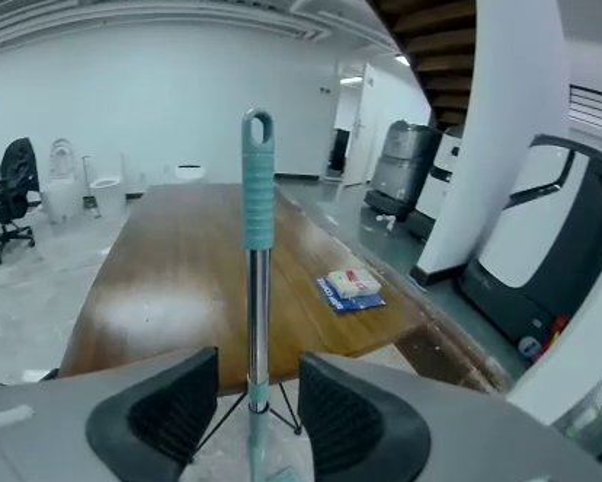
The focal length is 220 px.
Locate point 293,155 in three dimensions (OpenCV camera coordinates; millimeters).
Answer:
(-103, -1379, 3404)

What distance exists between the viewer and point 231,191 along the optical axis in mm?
920

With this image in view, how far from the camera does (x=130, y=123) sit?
2.09 meters

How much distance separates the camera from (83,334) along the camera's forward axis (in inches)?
8.35

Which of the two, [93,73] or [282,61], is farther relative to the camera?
[282,61]

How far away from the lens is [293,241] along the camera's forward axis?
59.0 cm

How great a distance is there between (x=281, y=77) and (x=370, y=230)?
8.220ft

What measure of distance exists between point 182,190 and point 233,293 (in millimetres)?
703

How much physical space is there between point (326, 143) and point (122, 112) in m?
3.10

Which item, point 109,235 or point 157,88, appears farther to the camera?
point 157,88

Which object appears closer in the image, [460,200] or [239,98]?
[460,200]

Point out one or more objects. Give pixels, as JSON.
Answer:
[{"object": "office chair", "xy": [9, 192]}]

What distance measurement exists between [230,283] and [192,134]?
2966mm

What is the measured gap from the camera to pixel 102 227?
1770 millimetres

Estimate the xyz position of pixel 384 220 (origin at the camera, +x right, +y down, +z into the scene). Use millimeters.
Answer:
(738, -177, 1920)

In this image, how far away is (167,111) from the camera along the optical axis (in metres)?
2.27

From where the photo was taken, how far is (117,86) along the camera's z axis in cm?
179.6

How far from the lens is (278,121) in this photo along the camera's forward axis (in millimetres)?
3029
